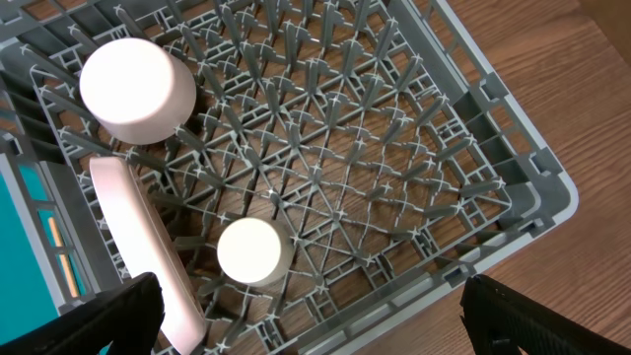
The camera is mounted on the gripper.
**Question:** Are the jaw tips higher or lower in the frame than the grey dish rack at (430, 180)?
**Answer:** lower

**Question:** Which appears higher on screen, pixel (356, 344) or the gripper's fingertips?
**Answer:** the gripper's fingertips

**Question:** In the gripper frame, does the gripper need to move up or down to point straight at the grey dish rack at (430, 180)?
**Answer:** down

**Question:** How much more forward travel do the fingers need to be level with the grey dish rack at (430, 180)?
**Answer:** ~284 millimeters

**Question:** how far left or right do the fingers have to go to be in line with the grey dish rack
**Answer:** 142 millimeters to the right

